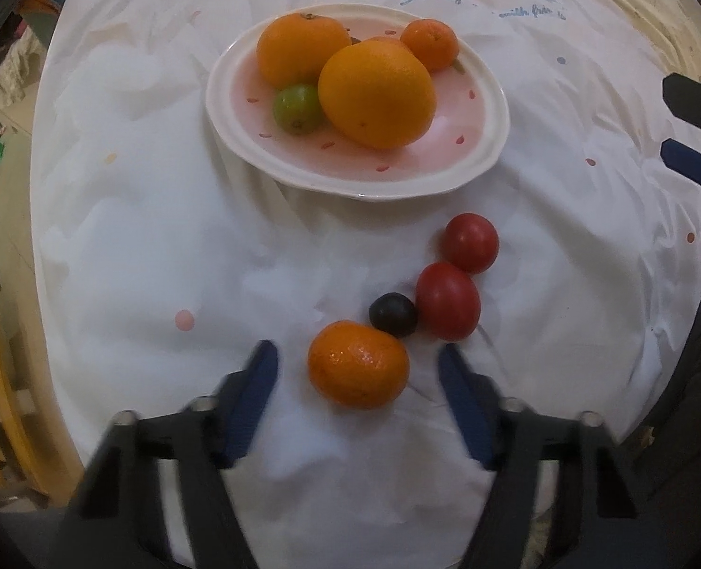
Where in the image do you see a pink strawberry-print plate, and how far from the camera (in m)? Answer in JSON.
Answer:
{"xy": [490, 126], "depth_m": 0.149}

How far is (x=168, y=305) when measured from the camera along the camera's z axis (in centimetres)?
12.4

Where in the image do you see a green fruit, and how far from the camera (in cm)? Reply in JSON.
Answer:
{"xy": [297, 108], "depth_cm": 13.8}

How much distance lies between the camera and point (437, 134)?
0.163 metres

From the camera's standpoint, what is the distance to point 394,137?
13.4 cm

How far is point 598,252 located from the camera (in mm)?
136

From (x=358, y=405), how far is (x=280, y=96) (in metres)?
0.166

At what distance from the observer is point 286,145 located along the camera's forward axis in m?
0.150

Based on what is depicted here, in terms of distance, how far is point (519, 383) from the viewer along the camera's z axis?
0.438 ft

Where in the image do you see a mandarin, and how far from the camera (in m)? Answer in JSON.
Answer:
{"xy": [358, 371], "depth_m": 0.108}

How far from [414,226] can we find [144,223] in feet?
0.495

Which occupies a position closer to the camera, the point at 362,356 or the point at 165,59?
the point at 362,356

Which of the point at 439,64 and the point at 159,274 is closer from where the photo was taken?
the point at 159,274

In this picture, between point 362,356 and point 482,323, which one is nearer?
point 362,356

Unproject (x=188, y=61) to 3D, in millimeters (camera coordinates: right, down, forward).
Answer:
(-126, -168, 146)

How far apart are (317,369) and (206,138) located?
0.143m

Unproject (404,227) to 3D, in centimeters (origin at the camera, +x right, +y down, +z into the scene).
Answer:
(2.8, -3.0, 15.0)

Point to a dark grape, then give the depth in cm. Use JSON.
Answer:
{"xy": [393, 314], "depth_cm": 13.5}

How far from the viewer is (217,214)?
137mm

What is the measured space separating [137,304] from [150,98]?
0.149 m

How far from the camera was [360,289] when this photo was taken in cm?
14.4
